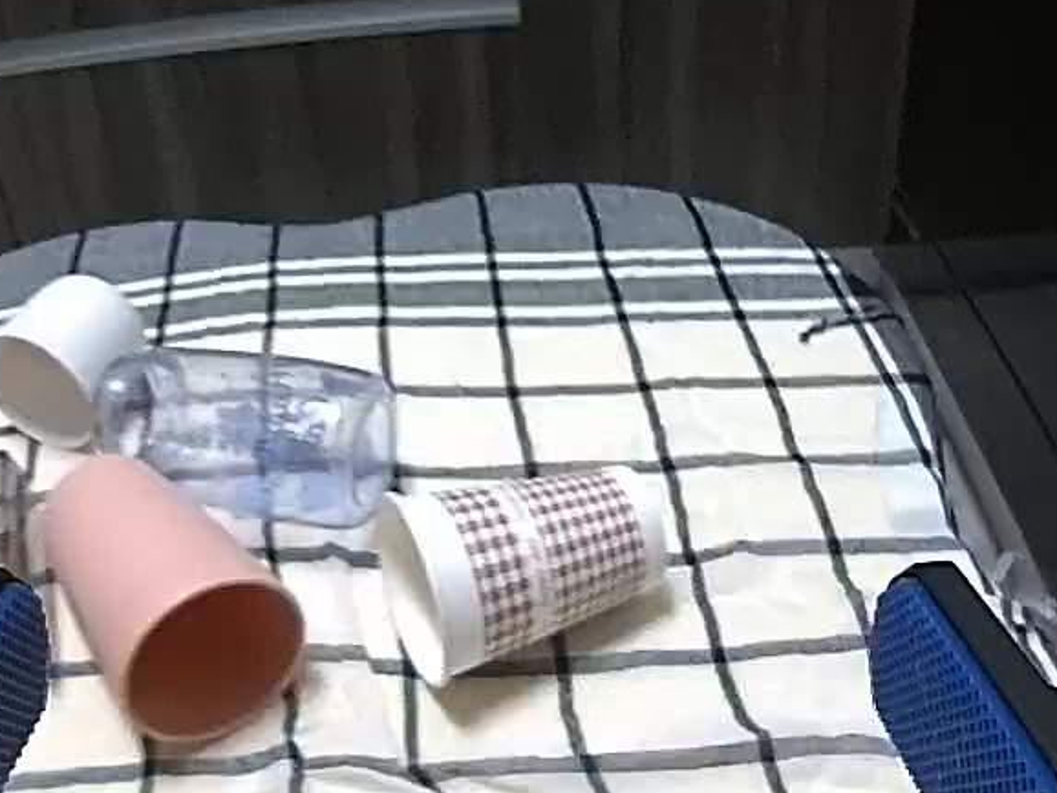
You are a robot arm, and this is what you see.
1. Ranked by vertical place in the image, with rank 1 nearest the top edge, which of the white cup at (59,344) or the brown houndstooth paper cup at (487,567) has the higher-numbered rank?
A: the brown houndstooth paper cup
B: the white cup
A
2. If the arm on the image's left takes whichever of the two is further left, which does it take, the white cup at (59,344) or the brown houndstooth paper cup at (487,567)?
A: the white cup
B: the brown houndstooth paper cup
A
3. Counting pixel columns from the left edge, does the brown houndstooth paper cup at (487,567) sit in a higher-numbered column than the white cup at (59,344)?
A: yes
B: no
A
